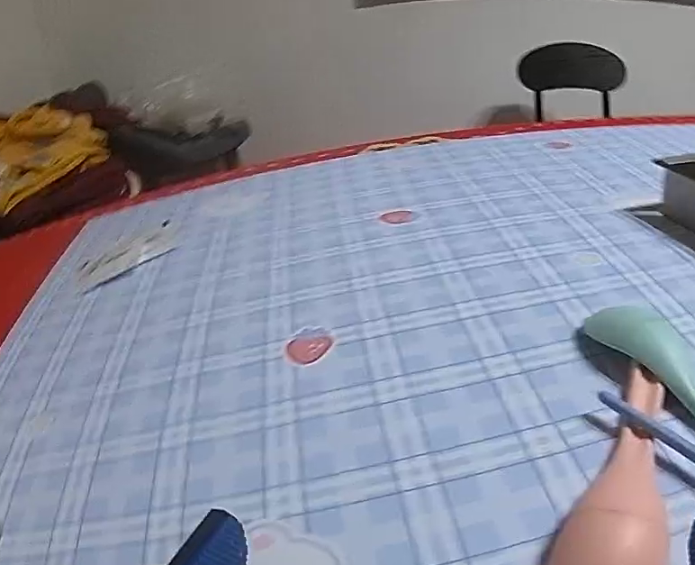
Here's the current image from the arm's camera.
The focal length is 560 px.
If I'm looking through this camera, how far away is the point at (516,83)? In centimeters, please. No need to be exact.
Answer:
130 cm
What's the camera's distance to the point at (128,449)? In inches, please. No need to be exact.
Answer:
10 in
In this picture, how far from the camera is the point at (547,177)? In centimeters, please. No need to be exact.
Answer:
45 cm
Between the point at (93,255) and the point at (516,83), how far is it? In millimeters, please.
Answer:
1148 mm
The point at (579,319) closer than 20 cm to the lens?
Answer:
no
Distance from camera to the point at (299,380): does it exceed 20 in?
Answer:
no
